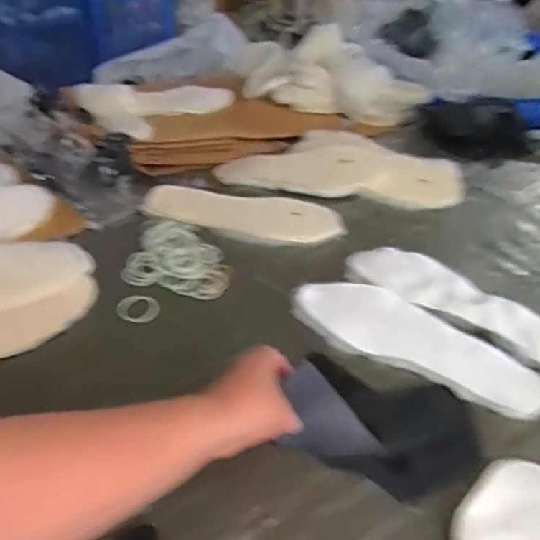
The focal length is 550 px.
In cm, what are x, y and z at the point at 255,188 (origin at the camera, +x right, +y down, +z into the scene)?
(-2.2, -12.9, 85.8)

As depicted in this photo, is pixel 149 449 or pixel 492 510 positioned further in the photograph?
pixel 492 510

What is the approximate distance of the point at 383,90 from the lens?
1.041 metres

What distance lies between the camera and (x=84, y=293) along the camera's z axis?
0.642 m

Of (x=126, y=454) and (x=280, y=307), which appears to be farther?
(x=280, y=307)

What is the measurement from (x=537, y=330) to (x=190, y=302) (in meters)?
0.403

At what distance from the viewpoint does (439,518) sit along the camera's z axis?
1.623 ft

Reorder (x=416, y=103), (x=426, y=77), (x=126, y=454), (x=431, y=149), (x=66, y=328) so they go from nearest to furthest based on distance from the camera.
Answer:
(x=126, y=454)
(x=66, y=328)
(x=431, y=149)
(x=416, y=103)
(x=426, y=77)

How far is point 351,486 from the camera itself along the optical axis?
519 mm

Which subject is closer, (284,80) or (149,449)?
(149,449)

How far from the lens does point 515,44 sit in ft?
3.921

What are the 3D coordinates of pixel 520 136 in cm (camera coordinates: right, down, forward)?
(44.6, -24.1, 98.7)

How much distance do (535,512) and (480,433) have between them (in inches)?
3.25

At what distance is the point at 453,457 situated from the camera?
1.767ft

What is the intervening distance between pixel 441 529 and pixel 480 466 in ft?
0.239

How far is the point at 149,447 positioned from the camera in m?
0.401

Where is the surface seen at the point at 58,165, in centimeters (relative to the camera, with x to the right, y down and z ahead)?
(-32.8, -16.3, 83.0)

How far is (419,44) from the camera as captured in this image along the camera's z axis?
1.218 metres

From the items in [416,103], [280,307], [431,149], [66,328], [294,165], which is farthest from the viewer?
[416,103]

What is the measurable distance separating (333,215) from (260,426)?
0.415 m

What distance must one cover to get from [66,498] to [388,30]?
48.04 inches

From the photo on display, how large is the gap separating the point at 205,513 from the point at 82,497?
0.481 feet

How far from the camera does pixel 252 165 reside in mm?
901
